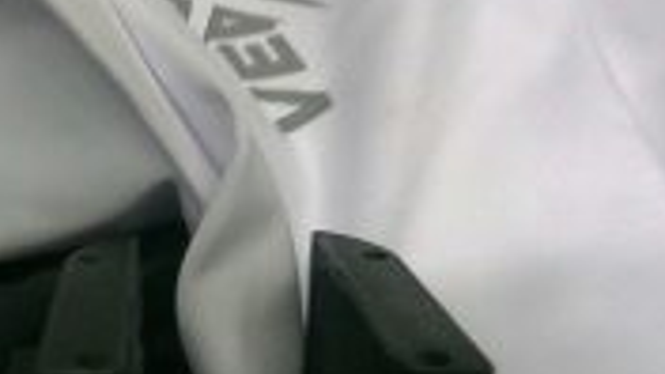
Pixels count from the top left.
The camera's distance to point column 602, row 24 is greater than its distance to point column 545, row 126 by 2.6 centimetres.
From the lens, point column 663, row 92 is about 17.2 centimetres away.
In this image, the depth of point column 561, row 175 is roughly 14.4 centimetres.
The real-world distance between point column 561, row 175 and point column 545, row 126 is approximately 0.9 centimetres.
